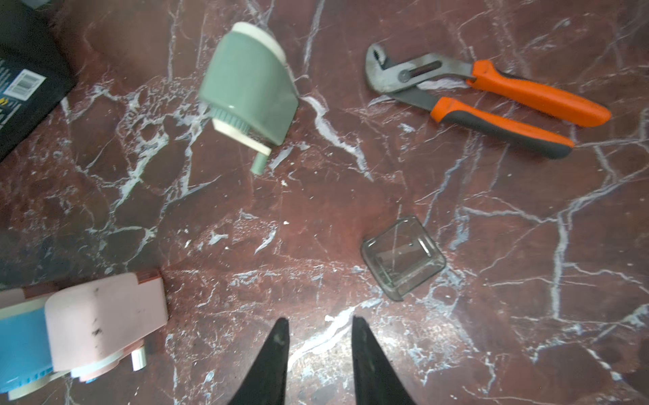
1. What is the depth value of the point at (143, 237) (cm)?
28.2
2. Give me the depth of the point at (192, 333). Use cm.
26.1
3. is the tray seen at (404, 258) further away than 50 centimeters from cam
no
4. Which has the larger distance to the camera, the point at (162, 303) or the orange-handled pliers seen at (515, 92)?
point at (162, 303)
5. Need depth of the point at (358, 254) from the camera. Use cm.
23.0
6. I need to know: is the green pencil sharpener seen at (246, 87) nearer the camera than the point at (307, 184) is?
yes
